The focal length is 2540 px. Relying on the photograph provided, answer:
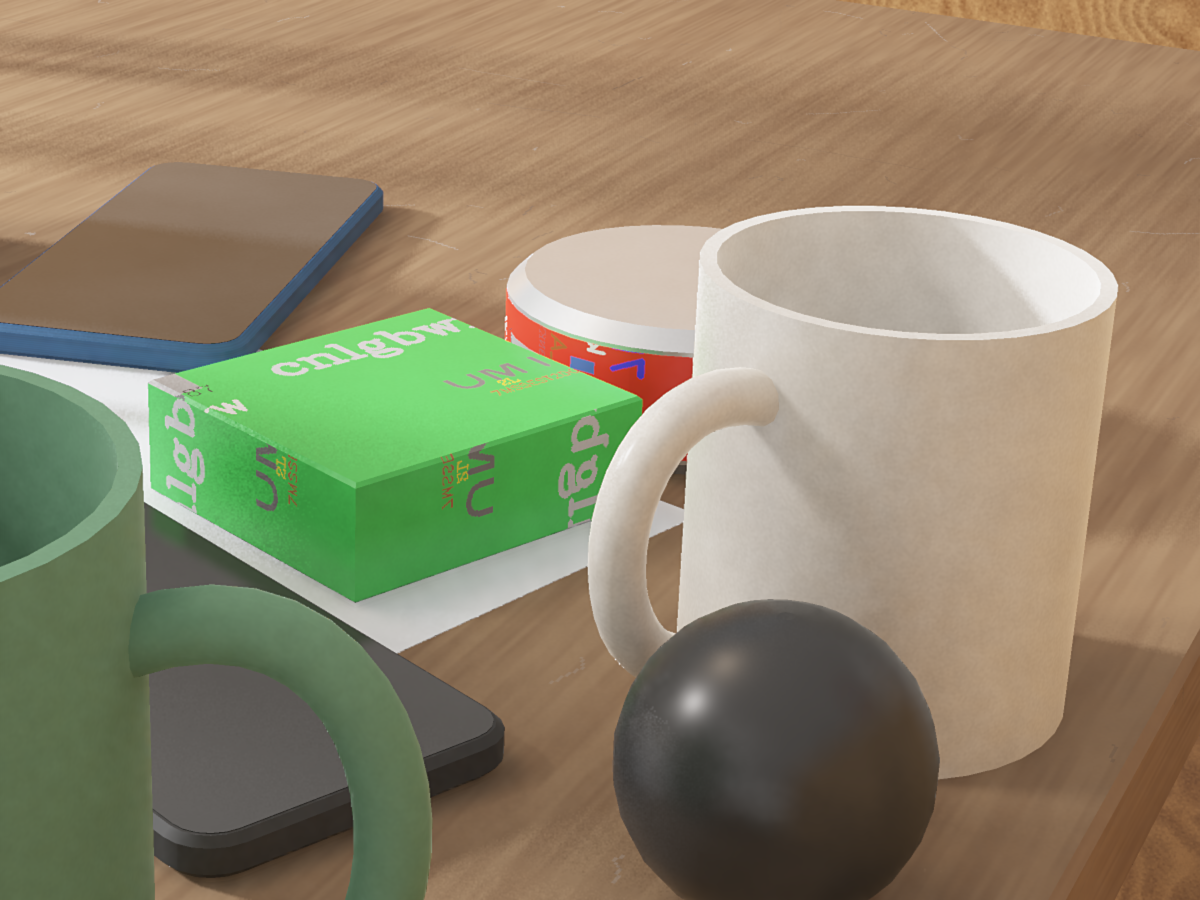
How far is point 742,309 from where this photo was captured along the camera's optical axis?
436 mm

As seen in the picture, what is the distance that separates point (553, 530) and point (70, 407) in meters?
0.220

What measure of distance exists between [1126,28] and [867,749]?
673mm

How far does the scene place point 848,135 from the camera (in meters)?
0.854

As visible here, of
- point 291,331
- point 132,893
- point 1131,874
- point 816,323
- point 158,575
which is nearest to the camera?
point 132,893

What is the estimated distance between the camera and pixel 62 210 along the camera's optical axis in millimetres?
740

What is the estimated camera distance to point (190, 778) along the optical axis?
0.427 metres

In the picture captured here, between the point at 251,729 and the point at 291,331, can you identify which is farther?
the point at 291,331

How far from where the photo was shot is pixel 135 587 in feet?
1.017

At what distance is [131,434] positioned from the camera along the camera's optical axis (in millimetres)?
323

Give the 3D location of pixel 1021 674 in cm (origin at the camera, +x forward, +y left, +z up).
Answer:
(45.5, -7.6, -4.0)

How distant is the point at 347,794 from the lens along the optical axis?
426mm

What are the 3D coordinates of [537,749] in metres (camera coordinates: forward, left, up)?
(0.459, 0.011, -0.054)

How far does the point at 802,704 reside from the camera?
382mm

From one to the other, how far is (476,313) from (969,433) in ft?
0.868

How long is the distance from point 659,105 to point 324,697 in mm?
590

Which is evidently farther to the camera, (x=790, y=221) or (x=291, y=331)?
(x=291, y=331)
